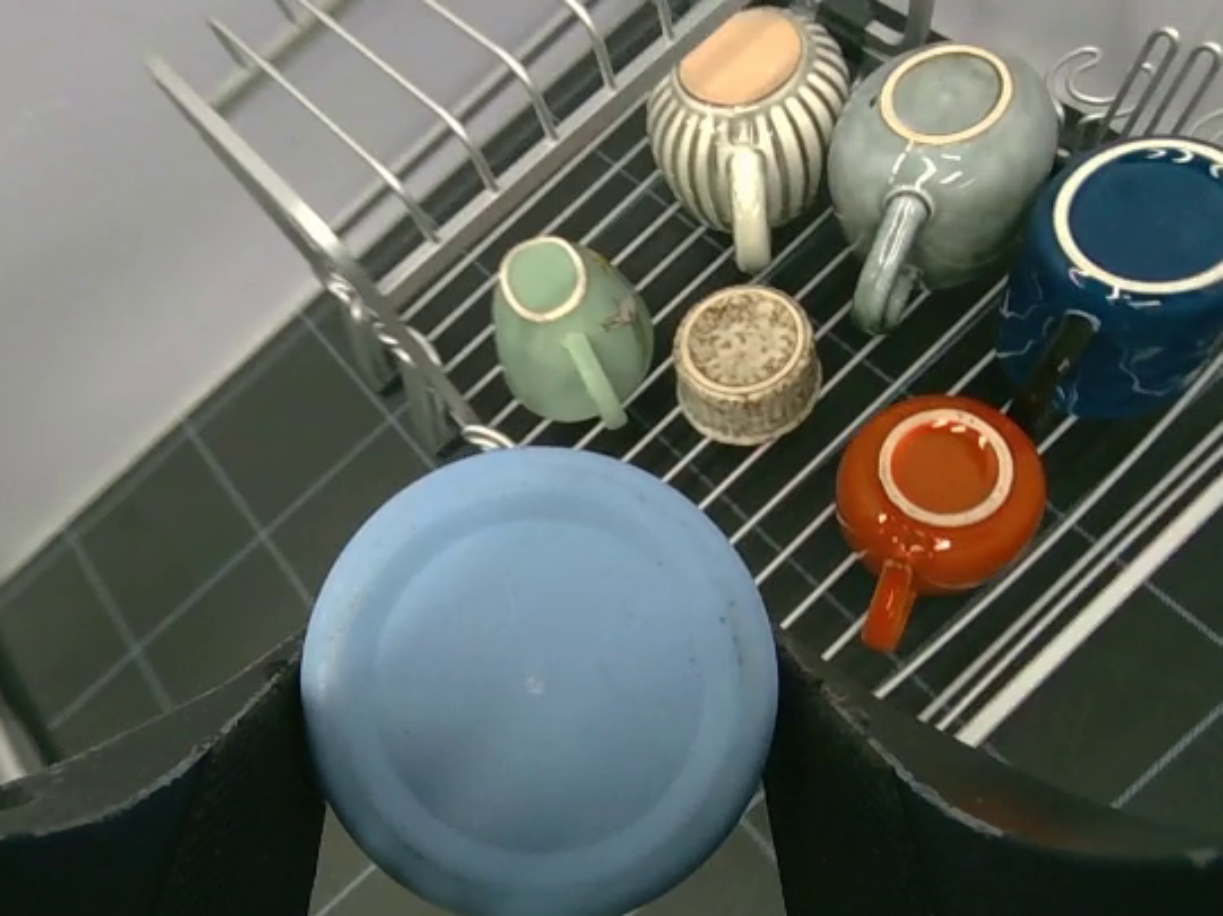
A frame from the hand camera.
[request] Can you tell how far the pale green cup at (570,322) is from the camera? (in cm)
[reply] 42 cm.
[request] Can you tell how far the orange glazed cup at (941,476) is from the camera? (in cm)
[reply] 35 cm.
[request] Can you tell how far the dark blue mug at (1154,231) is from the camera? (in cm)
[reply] 33 cm.
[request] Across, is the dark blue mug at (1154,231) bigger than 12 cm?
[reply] No.
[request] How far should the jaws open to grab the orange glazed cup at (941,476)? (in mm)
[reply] 81 mm.
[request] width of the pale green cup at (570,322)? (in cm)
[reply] 8 cm.
